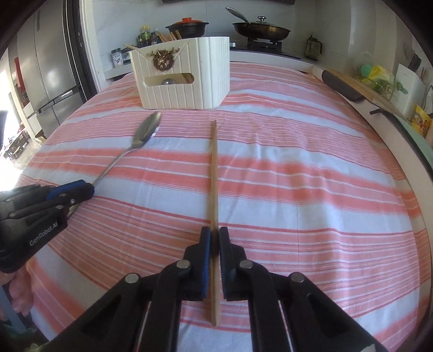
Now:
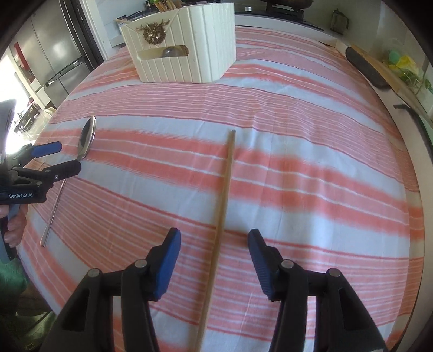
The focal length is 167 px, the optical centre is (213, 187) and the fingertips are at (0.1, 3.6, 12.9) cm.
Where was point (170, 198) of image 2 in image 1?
[191, 204]
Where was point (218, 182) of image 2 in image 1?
[236, 186]
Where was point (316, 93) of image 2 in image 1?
[303, 113]
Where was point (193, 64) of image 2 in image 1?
[197, 92]
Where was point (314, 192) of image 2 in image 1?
[320, 187]
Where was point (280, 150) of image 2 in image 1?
[284, 159]
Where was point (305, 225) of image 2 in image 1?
[319, 214]
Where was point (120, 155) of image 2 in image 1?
[132, 169]
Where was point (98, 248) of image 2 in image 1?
[110, 262]
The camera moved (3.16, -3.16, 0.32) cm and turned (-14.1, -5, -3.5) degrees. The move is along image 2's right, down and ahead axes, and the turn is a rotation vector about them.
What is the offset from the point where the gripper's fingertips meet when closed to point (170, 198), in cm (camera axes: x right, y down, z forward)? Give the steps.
Same point in image 1: (191, 204)
Lens distortion: small
Without the rotation = (191, 204) rotated by (14.1, 5, 3.5) degrees = (206, 162)
Parallax in x = 206 − 170 = 36 px
Pixels from centre = 206 − 213 = -7 px
Depth = (focal length × move right − pixels from centre × move ahead) / parallax = (167 × 3.16 − (-7) × 0.32) / 36 = (527.72 − (-2.24)) / 36 = 529.96 / 36 = 14.7 cm
Right of the camera ≈ -3.9 cm
Down from the camera ≈ 1.1 cm
Offset = (right, down, depth) − fingertips = (-3.9, 1.1, 14.7) − (0.1, 3.6, 12.9) = (-4.0, -2.5, 1.8) cm
If I closed now, would that point be between the fingertips? no
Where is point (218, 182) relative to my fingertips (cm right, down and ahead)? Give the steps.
Same point in image 1: (236, 186)
Lens distortion: small
Without the rotation = (236, 186) rotated by (14.1, 5, 3.5) degrees = (253, 146)
Parallax in y = 146 − 182 = -36 px
Pixels from centre = 146 − 187 = -41 px
Depth = (focal length × move down − pixels from centre × move ahead) / parallax = (167 × (-3.16) − (-41) × 0.32) / (-36) = (-527.72 − (-13.12)) / (-36) = -514.6 / (-36) = 14.3 cm
Right of the camera = (x − centre x) × depth / focal length = (218 − 213) × 14.3 / 167 = 0.4 cm
Down from the camera = (y − centre y) × depth / focal length = (182 − 187) × 14.3 / 167 = -0.4 cm
Offset = (right, down, depth) − fingertips = (0.4, -0.4, 14.3) − (0.1, 3.6, 12.9) = (0.3, -4.0, 1.4) cm
If I closed now, would that point be between the fingertips? no
